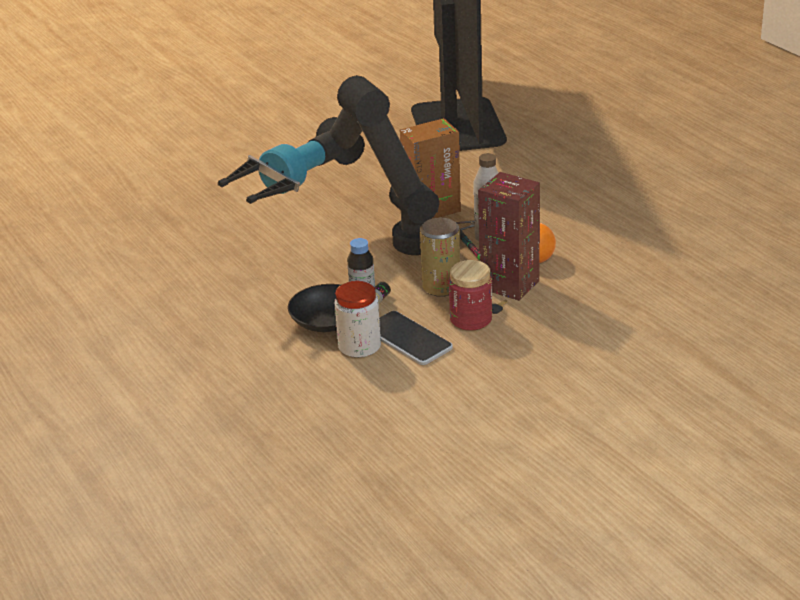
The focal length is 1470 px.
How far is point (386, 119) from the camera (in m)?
2.463
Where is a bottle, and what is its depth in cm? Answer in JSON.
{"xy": [360, 262], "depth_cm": 246.2}
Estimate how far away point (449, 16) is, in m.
2.864
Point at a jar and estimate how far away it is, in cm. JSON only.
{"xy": [470, 295], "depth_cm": 236.7}
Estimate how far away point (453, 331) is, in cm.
241.3
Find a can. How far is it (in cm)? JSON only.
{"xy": [438, 254], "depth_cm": 245.0}
